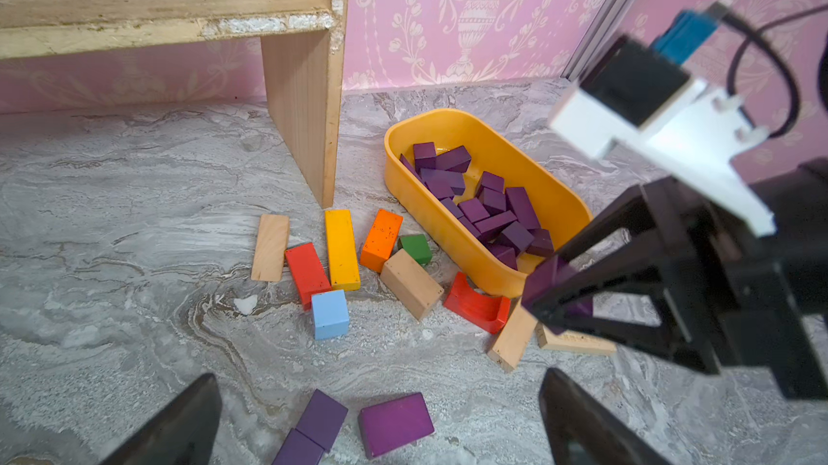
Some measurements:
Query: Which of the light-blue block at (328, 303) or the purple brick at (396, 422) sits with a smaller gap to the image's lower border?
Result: The purple brick.
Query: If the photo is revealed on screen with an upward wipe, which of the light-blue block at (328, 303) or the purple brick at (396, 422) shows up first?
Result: The purple brick.
